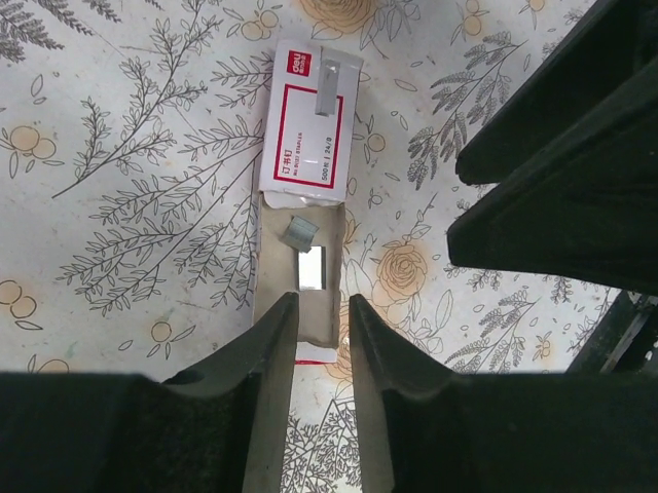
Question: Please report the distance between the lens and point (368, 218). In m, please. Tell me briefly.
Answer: From the lens, point (368, 218) is about 0.195 m away.

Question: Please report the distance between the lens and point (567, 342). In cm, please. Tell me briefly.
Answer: In camera coordinates, point (567, 342) has a depth of 22.6 cm.

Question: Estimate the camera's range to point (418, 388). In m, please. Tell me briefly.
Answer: Looking through the camera, point (418, 388) is about 0.068 m away.

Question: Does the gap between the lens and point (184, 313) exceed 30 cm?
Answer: no

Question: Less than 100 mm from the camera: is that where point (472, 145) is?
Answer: no

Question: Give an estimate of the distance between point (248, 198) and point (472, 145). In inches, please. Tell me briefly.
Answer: A straight line from point (248, 198) to point (472, 145) would be 3.8 in long.

